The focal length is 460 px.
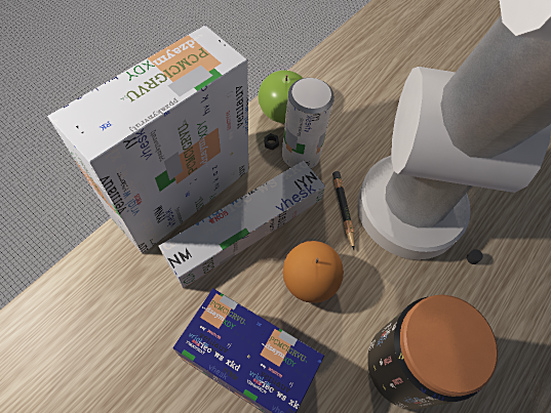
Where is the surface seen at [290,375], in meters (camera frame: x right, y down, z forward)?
(0.015, 0.155, 0.437)

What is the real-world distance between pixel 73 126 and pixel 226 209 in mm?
206

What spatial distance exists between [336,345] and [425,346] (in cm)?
14.6

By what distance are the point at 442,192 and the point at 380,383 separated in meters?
0.207

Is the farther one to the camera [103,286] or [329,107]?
[103,286]

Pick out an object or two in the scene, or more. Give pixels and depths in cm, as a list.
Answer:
- box (162, 134): 41.7 cm
- can (306, 121): 51.8 cm
- jar (433, 354): 39.3 cm

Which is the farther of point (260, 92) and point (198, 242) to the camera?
point (260, 92)

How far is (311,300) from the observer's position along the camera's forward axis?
509 millimetres

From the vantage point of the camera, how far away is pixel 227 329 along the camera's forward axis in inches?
17.80

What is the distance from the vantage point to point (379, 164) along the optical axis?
59.0 cm

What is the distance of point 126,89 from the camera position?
40.7 cm

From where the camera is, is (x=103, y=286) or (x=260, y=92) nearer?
(x=103, y=286)

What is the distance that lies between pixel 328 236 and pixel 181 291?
18.9cm

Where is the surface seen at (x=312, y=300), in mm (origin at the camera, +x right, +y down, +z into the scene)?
(41, 102, 508)

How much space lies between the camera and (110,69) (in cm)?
173.5

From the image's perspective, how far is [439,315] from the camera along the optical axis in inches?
16.05

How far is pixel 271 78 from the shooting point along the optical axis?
24.01 inches

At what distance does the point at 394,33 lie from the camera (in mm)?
749
